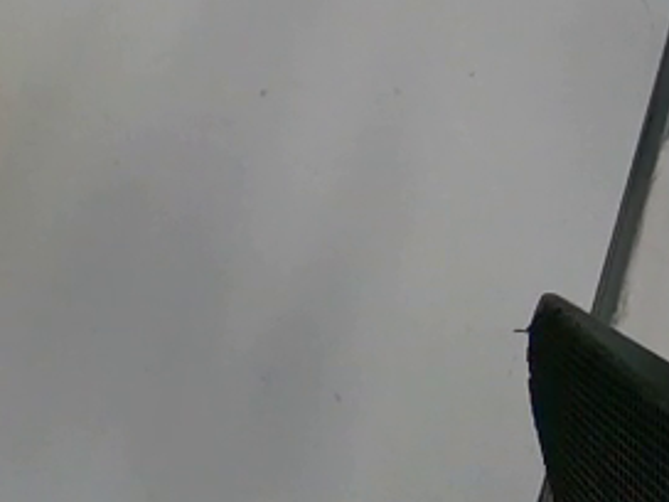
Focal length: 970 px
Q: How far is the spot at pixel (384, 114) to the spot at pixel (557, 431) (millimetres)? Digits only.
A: 327
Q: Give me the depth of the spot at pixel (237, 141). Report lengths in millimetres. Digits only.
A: 416
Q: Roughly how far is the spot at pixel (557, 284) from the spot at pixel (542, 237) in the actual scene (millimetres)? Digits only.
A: 24
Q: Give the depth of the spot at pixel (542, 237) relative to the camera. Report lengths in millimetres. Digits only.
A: 479
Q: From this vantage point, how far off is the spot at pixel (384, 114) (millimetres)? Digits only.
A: 451
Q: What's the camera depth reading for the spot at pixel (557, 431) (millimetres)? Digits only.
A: 137
